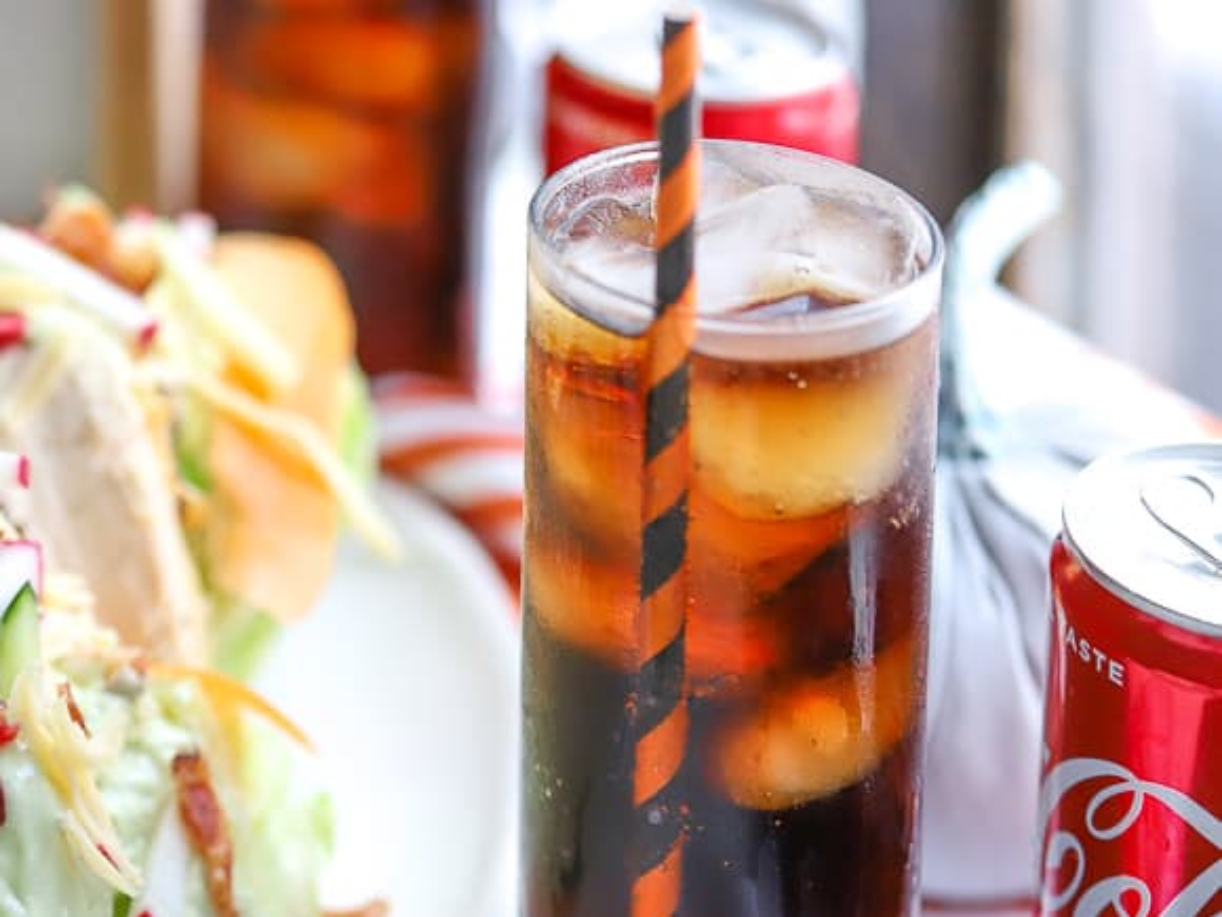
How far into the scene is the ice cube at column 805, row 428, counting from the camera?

Depth: 52.3cm.

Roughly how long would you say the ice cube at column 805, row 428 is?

Somewhere around 3.4cm.

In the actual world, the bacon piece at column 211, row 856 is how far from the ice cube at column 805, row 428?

It comes to 12.5cm.

